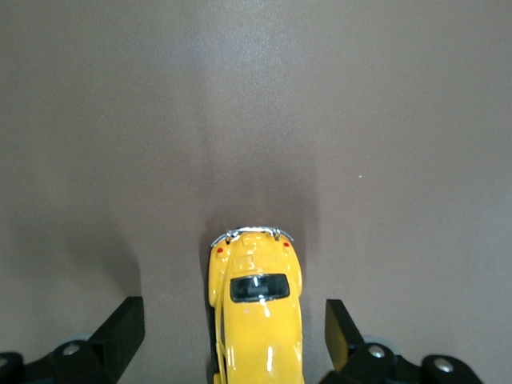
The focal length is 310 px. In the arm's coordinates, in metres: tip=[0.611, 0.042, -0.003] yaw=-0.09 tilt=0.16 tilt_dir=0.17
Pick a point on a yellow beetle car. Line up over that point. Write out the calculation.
Yellow beetle car: at (256, 320)
Where the gripper would land: (237, 305)
Offset right in the image: about 0.005 m
Offset up in the image: about 0.008 m, after correcting for the viewing angle (in raw pixels, the point is below the landing spot)
Image right, in the arm's axes = (cos(yaw), sin(yaw)) = (cos(-0.09), sin(-0.09)) = (0.996, -0.090)
Image up, in the arm's axes = (-sin(yaw), cos(yaw)) = (0.090, 0.996)
Move = offset right * image right + offset up * image up = 0.005 * (0.996, -0.090) + 0.008 * (0.090, 0.996) = (0.006, 0.008) m
New position = tip + move = (0.611, 0.042) + (0.006, 0.008) = (0.617, 0.050) m
Distance to move = sqrt(0.006^2 + 0.008^2) = 0.010 m
Lined up before the move (within 0.02 m)? 0.010 < 0.02, so yes
